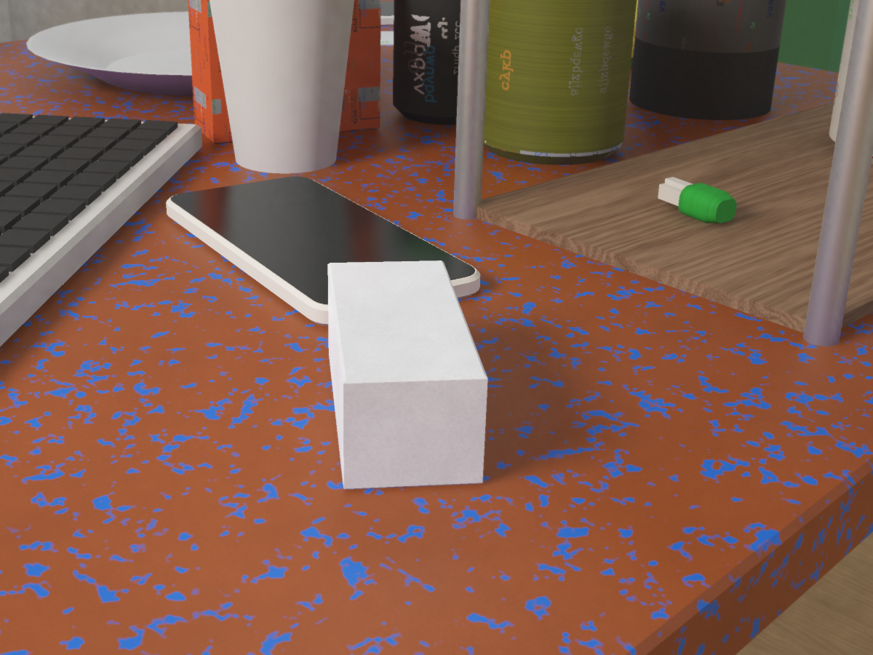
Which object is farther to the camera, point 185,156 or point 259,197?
point 185,156

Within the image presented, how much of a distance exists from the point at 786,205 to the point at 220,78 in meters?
0.29

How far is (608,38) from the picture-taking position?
590mm

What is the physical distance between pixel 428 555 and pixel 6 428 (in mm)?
137

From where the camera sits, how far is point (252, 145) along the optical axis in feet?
1.92

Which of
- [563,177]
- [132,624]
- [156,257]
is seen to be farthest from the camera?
[563,177]

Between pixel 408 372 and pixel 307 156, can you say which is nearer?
pixel 408 372

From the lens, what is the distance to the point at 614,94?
606mm

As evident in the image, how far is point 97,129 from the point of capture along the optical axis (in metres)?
0.59

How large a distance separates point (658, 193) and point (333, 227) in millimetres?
151

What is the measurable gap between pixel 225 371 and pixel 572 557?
0.466 feet

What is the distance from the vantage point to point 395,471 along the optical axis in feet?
1.05

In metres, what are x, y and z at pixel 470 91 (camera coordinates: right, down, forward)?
(0.014, -0.101, 0.508)

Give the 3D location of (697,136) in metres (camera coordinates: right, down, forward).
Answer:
(0.148, -0.108, 0.676)

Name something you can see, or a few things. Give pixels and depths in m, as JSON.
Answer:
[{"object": "box", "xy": [404, 377], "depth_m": 0.310}]

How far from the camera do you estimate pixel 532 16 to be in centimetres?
58.2

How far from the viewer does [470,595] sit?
280 millimetres

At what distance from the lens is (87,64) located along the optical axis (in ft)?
2.53
